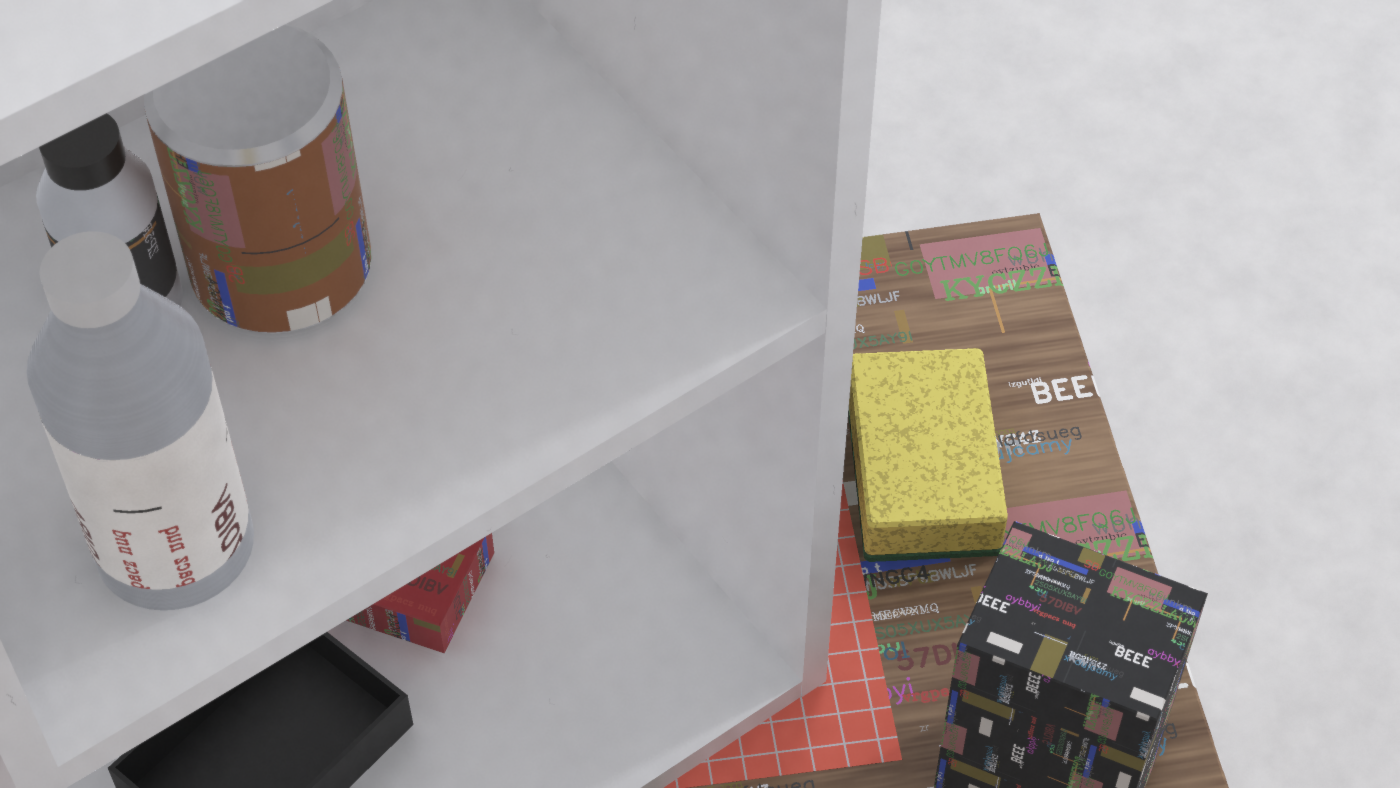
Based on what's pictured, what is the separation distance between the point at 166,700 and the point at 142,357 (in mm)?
146

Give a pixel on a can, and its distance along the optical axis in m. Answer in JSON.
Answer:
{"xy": [264, 183], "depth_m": 0.924}

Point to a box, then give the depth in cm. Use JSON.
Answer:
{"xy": [1065, 670], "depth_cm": 108.7}

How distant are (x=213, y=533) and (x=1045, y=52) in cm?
198.0

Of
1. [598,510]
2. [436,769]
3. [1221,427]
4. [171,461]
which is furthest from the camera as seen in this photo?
[1221,427]

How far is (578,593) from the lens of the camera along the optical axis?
1287mm

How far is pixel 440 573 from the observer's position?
1260 millimetres

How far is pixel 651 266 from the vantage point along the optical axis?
102.1 centimetres

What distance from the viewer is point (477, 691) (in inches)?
49.34

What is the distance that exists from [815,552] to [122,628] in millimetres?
358

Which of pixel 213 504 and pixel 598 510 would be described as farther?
pixel 598 510

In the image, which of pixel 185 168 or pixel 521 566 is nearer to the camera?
pixel 185 168

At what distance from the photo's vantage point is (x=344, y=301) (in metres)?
1.001

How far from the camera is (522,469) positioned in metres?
0.963

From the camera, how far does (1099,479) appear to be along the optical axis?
134.7cm

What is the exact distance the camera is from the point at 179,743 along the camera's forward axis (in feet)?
4.044

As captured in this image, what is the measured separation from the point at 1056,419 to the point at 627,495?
0.242 meters

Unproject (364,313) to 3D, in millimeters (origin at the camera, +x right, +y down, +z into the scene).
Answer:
(-135, -32, 1007)

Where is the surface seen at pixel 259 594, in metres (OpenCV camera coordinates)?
(-0.164, 0.075, 0.930)
